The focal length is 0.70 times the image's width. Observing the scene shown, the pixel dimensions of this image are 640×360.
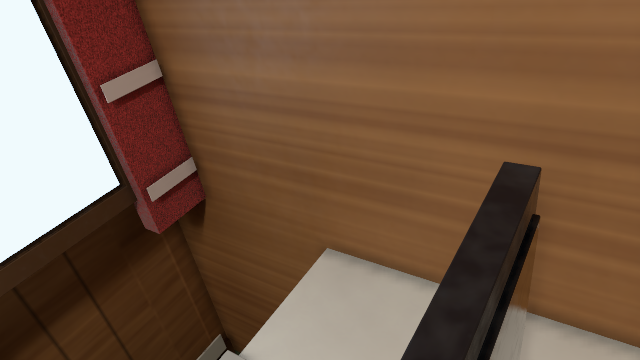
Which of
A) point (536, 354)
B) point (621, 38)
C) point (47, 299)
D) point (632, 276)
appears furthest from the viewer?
point (47, 299)

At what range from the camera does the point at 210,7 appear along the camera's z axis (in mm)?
858

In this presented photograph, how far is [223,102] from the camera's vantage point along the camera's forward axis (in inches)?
39.01

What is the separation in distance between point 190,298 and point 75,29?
38.11 inches

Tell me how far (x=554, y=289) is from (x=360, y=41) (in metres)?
0.540

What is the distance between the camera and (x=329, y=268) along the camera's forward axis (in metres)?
1.018

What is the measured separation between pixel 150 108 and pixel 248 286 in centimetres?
64.4

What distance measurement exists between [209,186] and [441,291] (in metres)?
0.975

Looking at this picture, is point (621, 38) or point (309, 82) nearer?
point (621, 38)

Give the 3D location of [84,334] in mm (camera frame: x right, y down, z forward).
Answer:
(-644, 423, 1229)

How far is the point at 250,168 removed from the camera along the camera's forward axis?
1.069 meters

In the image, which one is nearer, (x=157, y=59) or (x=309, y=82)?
(x=309, y=82)

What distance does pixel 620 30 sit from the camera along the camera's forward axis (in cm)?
52.7

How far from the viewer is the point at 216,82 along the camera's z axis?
3.173ft

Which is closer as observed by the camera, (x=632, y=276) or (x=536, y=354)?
(x=632, y=276)

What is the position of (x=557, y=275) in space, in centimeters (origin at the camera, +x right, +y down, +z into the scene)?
(40.3, 16.2, 76.2)

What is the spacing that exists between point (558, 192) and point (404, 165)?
251 millimetres

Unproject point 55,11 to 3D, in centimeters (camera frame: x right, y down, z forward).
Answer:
(-49.7, -31.6, 84.4)

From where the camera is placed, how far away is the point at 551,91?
23.86 inches

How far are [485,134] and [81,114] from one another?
2.641ft

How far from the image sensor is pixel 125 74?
963 millimetres

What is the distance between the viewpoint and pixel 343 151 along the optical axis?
2.870 feet

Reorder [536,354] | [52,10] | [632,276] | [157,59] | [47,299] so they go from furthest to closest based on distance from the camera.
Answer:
[47,299]
[157,59]
[52,10]
[536,354]
[632,276]
